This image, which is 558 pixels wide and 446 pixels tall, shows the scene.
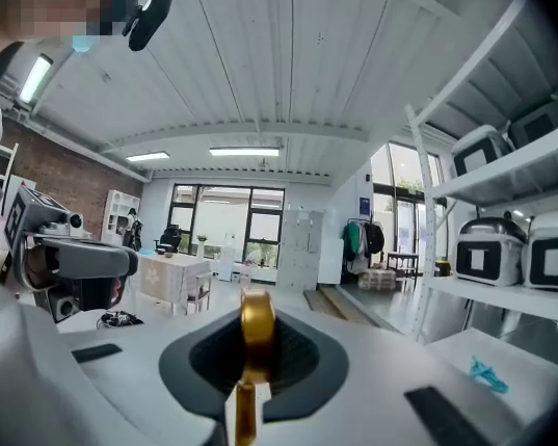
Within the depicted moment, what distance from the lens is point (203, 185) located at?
4.034 metres

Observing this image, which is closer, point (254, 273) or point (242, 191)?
point (254, 273)

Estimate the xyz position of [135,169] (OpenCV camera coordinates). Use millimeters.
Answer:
(-3820, -1439, 3097)

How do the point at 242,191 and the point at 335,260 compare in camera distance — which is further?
the point at 242,191

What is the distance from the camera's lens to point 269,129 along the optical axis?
6.585 feet

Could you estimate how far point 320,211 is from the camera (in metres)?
3.553

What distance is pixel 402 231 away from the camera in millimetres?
3650

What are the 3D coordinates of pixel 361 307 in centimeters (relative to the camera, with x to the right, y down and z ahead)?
(123.0, 123.3, 206.6)

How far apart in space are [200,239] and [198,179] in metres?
2.951

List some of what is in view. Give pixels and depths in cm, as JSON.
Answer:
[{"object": "gold bar", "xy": [256, 335], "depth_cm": 7.8}]

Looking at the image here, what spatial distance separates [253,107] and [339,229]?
2947mm

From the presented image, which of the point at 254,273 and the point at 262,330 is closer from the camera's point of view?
the point at 262,330

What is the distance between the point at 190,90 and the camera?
4.550 ft

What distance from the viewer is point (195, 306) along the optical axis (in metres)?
1.452

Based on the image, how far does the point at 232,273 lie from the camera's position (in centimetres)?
347.3

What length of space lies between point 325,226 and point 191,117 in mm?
3307

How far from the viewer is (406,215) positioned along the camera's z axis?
3711 millimetres

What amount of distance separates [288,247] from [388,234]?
262.9 centimetres
